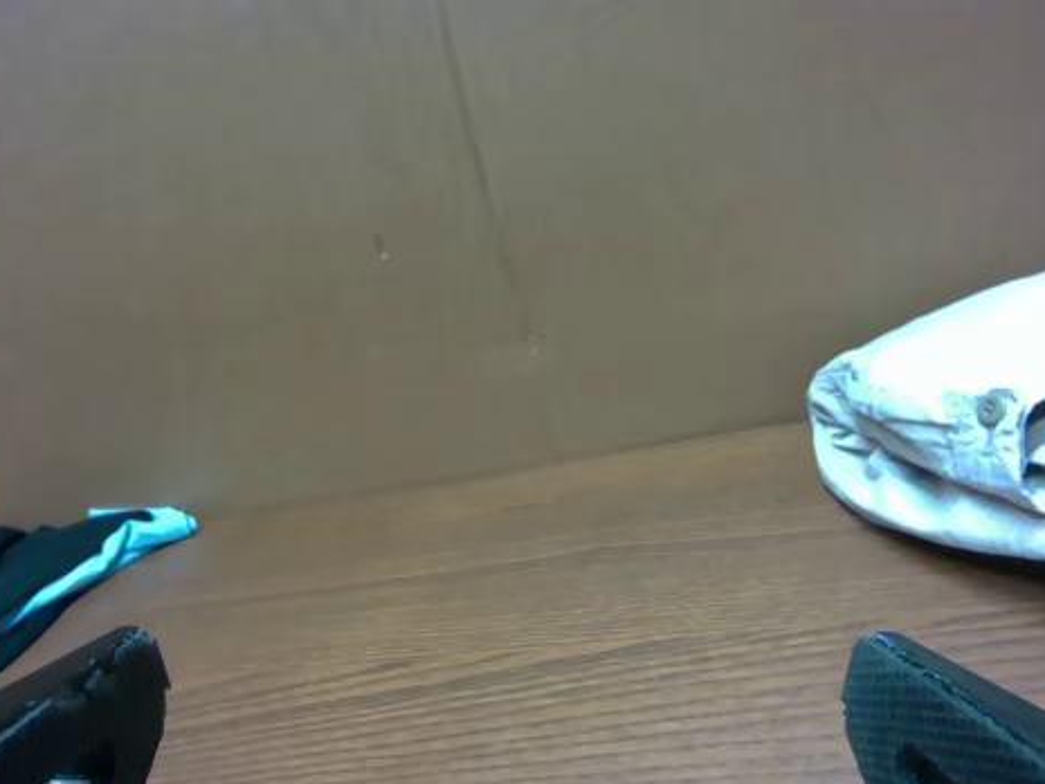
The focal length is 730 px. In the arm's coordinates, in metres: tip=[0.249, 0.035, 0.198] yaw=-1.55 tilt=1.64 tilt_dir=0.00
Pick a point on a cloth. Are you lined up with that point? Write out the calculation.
Cloth: at (1021, 423)
Spot straight below the gripper: below the image
Offset right in the image ≈ 0.216 m
Offset up in the image ≈ 0.238 m
Image right, in the arm's axes = (cos(yaw), sin(yaw)) = (cos(-1.55), sin(-1.55)) = (0.021, -1.000)
Image up, in the arm's axes = (-sin(yaw), cos(yaw)) = (1.000, 0.021)
Move = offset right * image right + offset up * image up = 0.216 * (0.021, -1.000) + 0.238 * (1.000, 0.021) = (0.243, -0.211) m
Goal = tip + move = (0.249, 0.035) + (0.243, -0.211) = (0.492, -0.176) m
Length of the move = sqrt(0.243^2 + (-0.211)^2) = 0.322 m
Lined up (within 0.02 m)? 0.322 >= 0.02, so no
